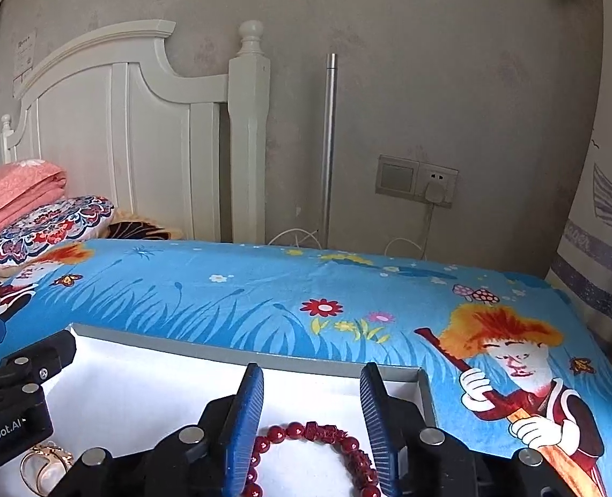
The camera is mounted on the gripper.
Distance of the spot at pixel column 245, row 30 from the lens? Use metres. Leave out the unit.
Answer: 0.620
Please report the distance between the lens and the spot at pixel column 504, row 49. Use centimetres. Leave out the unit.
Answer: 51.4
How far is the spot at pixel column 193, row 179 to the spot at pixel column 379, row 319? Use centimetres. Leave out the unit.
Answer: 66.5
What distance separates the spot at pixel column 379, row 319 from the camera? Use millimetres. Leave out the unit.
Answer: 313
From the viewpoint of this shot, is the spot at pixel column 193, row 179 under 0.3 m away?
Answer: Nope.
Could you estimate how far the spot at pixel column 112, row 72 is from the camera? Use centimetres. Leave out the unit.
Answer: 77.2
